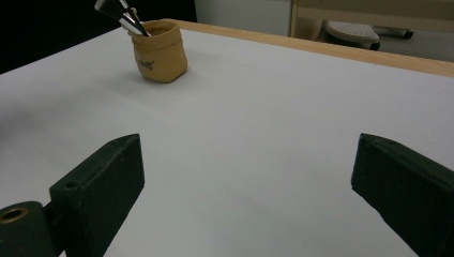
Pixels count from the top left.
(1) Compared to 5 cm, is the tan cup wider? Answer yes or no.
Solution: Yes.
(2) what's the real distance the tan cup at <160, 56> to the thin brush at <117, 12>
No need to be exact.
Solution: 8 cm.
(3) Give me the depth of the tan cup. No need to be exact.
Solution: 35 cm.
